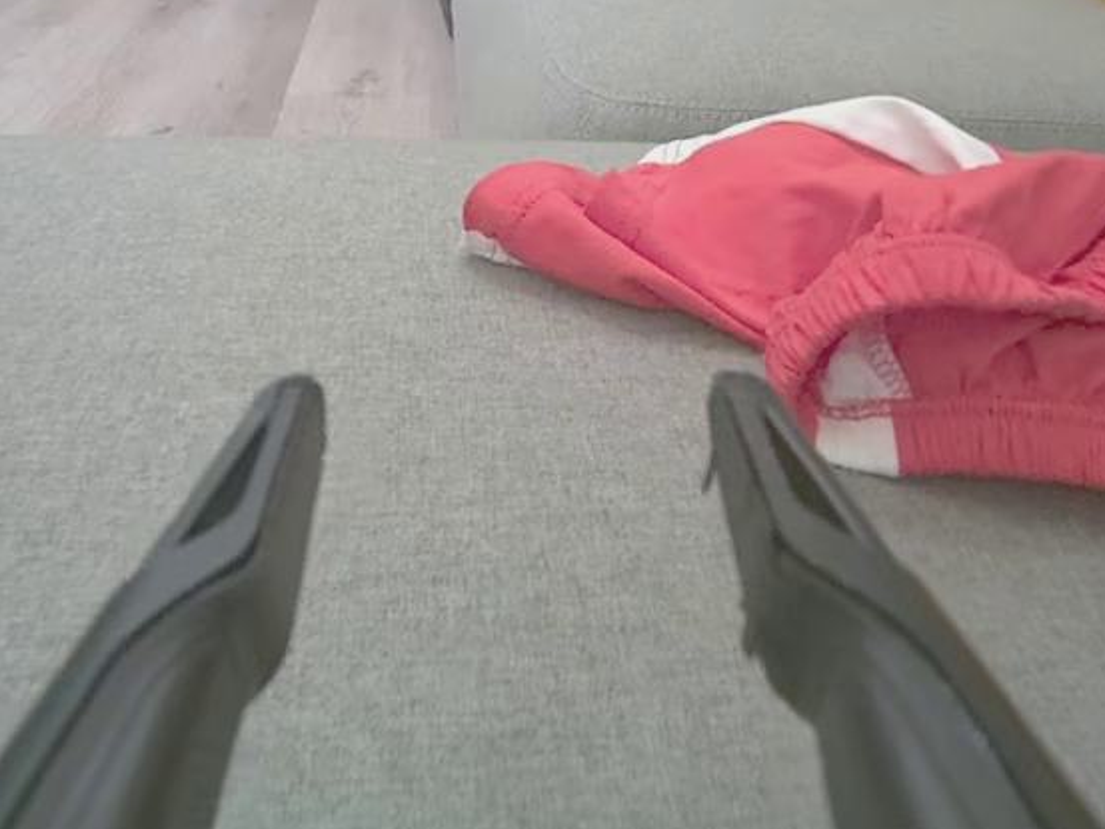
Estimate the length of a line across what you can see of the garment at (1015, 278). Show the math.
Real size ≈ 7.8 cm
Endpoints: (963, 473), (1049, 155)
Apparent size = √((1049 − 963)² + (473 − 155)²) = 329 px
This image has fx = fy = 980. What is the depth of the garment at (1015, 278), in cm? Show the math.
Distance from the camera = focal length × real size ÷ apparent size = 980 × 7.8 ÷ 329 = 23.2 cm
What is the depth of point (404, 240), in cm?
32.3
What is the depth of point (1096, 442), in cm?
21.3
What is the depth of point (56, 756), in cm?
6.2
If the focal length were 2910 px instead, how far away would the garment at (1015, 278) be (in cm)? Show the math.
Distance from the camera = focal length × real size ÷ apparent size = 2910 × 7.8 ÷ 329 = 69.0 cm
